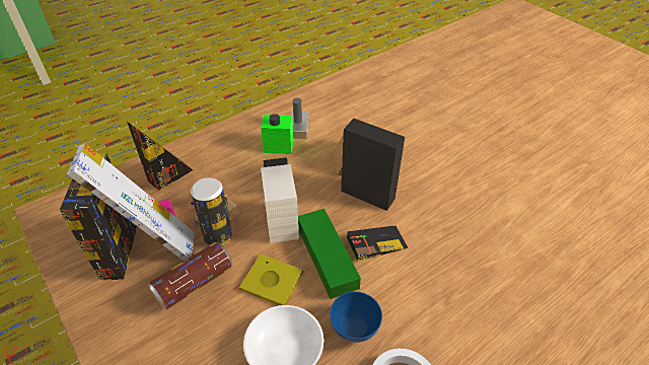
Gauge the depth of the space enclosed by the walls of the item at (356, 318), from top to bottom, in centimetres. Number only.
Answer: 4.0
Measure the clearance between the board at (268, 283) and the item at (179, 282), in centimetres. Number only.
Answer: 3.0
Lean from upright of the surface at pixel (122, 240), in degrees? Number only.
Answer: 0
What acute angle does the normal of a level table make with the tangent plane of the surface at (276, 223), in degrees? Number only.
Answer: 0
